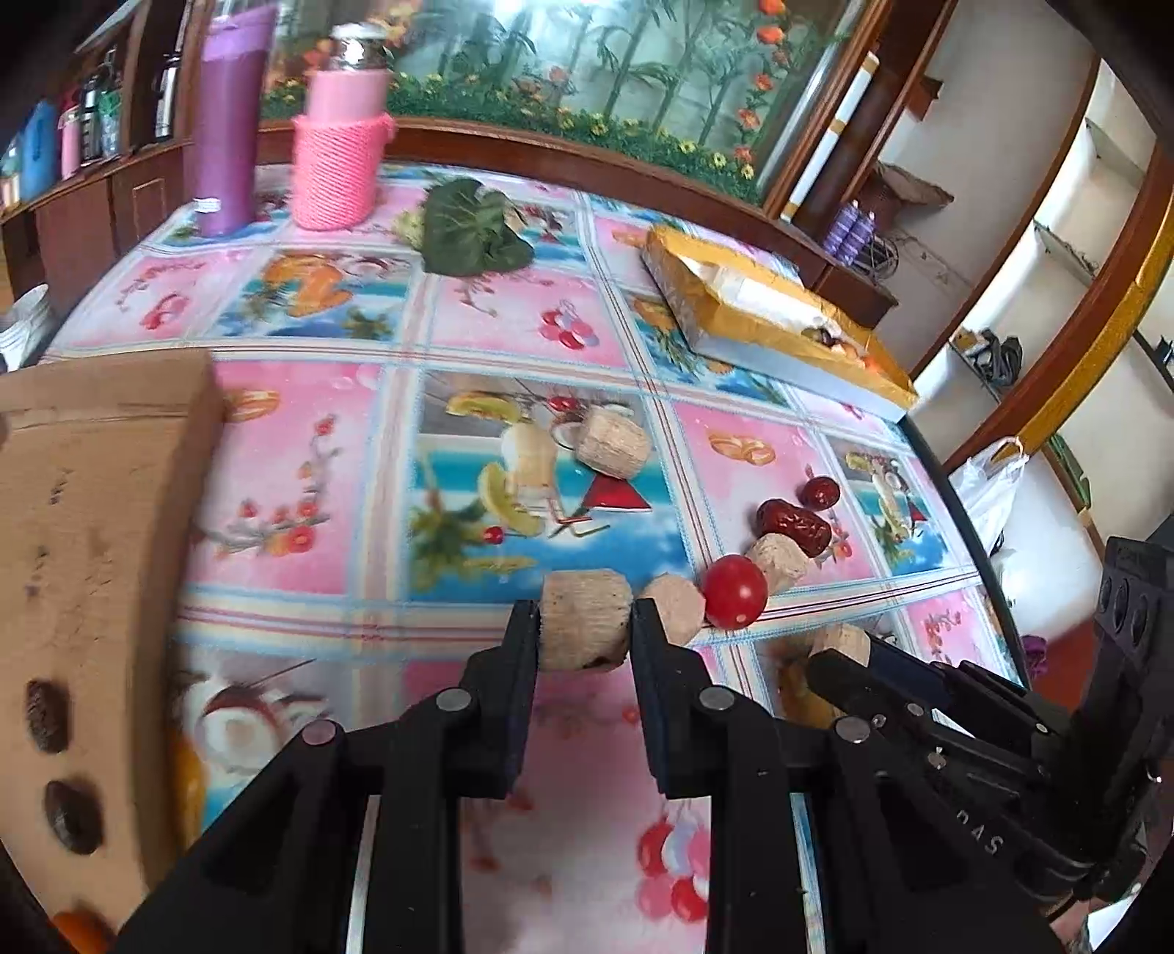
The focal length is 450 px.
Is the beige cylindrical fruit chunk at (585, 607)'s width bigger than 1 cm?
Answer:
yes
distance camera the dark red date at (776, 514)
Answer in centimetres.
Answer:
21.1 cm
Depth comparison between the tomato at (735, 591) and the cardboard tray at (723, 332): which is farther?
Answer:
the cardboard tray
